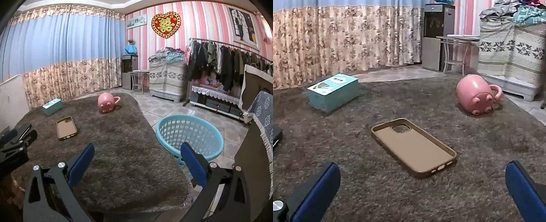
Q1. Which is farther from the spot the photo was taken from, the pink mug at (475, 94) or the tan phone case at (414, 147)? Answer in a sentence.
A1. Between the pink mug at (475, 94) and the tan phone case at (414, 147), the object deeper in the scene is the pink mug.

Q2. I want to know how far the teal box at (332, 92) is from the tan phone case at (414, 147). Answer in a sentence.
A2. In the real scene, the teal box at (332, 92) and the tan phone case at (414, 147) are separated by 223 mm, point to point.

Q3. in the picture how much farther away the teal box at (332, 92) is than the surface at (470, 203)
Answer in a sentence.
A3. The teal box at (332, 92) sits deeper in the scene than the surface at (470, 203), by 209 mm.

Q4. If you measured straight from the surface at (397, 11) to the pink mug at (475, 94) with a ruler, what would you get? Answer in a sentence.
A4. The actual distance between the surface at (397, 11) and the pink mug at (475, 94) is close to 2701 mm.

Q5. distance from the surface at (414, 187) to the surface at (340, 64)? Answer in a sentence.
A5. The real-world distance between the surface at (414, 187) and the surface at (340, 64) is approximately 2549 mm.

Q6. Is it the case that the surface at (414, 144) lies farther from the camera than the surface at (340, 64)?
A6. No

